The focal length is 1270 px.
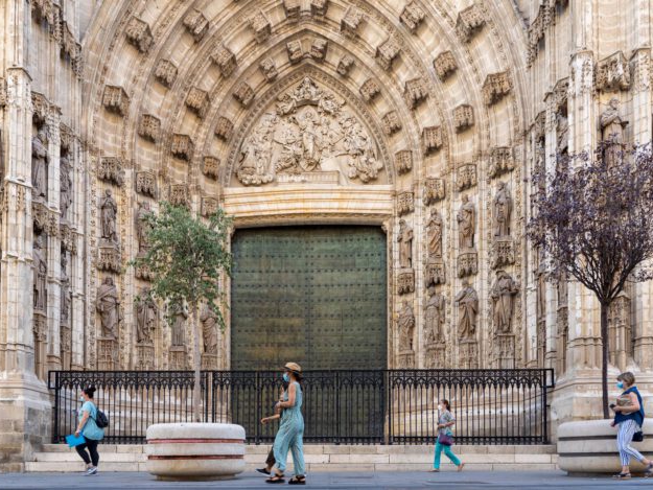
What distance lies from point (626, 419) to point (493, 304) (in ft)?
35.4

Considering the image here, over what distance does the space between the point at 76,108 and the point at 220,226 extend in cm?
551

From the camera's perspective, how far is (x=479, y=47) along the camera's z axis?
91.4ft

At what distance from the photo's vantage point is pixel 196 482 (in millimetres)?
16013

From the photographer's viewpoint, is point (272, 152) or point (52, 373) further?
point (272, 152)

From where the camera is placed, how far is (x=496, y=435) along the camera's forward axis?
24132mm

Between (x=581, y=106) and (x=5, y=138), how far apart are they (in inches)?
404

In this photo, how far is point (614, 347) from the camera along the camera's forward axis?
71.5ft

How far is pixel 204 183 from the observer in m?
30.3

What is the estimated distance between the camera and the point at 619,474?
16.5 m

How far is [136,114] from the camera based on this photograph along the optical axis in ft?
92.7

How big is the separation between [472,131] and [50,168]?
30.8 feet

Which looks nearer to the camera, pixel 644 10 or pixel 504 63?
pixel 644 10

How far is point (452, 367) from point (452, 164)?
457cm

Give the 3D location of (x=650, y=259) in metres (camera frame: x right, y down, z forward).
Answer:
(5.39, 0.24, 21.13)

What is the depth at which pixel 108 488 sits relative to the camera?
560 inches

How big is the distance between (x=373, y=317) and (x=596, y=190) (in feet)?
40.4

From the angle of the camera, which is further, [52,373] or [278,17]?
[278,17]

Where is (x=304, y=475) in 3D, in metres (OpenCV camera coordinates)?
(-0.26, 2.79, 15.34)

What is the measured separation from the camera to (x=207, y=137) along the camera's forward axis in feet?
99.0

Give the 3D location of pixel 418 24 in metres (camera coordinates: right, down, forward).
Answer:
(2.10, -5.03, 29.00)
